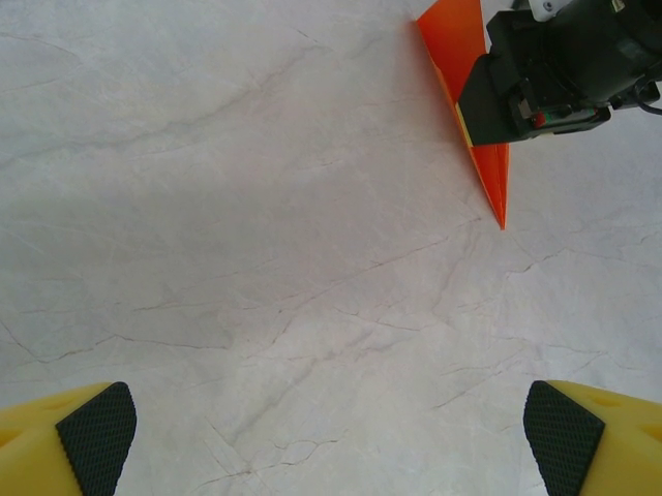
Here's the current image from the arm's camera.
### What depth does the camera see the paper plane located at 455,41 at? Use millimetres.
Close to 317 mm.

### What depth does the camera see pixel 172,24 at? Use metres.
It's roughly 0.288 m from the lens.

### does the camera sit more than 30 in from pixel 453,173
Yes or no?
No

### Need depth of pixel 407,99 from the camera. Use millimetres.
Roughly 331 mm from the viewpoint.

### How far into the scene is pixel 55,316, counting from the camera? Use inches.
Somewhere near 8.4 in.

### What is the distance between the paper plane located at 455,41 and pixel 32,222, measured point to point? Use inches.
It comes to 12.5 in.

